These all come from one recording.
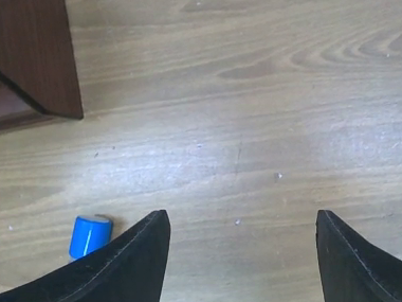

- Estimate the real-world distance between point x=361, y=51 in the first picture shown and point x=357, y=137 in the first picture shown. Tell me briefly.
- 6 cm or so.
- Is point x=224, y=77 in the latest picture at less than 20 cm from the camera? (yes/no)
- No.
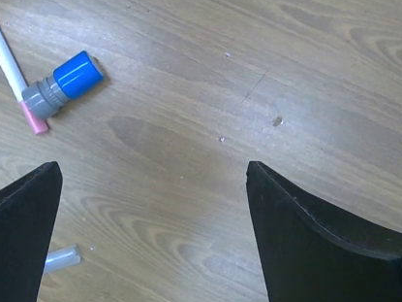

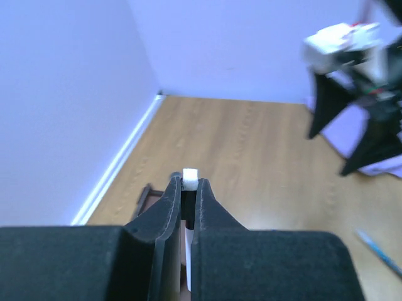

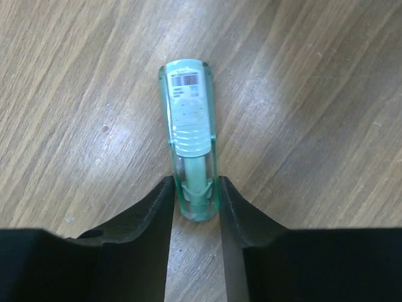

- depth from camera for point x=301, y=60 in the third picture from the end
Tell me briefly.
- Depth: 31 cm.
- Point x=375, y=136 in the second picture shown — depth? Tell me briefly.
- 31 cm or so.
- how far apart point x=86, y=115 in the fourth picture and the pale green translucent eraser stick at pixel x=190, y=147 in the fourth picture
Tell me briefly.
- Just about 6 cm.
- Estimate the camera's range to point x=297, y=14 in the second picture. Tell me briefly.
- Estimated at 30 cm.
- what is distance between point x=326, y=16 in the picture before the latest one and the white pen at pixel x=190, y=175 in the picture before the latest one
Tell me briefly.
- Best guess: 60 cm.
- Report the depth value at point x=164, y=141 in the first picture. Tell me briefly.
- Close to 35 cm.
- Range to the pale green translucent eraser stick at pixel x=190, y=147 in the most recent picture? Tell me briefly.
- Depth: 14 cm.
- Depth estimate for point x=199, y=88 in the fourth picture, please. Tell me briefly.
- Its depth is about 13 cm.
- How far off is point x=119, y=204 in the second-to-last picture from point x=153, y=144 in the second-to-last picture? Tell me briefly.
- That's roughly 19 cm.
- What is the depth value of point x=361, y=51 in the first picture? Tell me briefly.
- Estimated at 30 cm.
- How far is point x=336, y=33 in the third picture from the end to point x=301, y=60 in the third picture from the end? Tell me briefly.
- 3 cm or so.
